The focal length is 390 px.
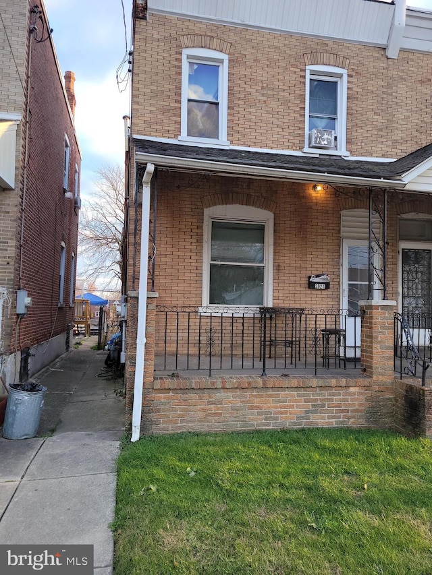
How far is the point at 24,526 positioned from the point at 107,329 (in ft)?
42.6

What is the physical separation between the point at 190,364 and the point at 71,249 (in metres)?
10.2

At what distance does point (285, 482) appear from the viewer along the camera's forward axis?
11.6 feet

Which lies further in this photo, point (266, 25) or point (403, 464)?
point (266, 25)

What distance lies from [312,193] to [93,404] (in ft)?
17.5

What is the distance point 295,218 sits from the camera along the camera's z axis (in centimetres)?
721

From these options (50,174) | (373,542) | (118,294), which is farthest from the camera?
(118,294)

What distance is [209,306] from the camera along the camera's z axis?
270 inches

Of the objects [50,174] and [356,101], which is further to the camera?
[50,174]

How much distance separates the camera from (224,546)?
8.77 feet

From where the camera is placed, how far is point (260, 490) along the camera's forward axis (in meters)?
3.42

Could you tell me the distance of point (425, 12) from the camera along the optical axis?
7543 mm

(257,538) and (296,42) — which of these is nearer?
(257,538)

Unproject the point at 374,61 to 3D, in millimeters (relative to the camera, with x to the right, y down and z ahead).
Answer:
(3117, -4448, 7668)

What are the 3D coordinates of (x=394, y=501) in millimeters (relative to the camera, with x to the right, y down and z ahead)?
(1494, 1790, 3271)

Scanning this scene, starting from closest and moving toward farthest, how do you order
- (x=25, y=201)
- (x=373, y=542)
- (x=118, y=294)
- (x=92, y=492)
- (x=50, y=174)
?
1. (x=373, y=542)
2. (x=92, y=492)
3. (x=25, y=201)
4. (x=50, y=174)
5. (x=118, y=294)

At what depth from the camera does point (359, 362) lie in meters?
6.88

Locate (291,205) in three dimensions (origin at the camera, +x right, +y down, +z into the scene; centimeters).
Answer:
(139, -152, 721)

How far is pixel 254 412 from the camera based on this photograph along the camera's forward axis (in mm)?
4918

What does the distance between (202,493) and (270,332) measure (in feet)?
11.3

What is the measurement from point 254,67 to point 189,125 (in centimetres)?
165

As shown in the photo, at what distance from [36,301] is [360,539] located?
25.3 ft

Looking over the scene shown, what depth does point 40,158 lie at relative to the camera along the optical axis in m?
8.30
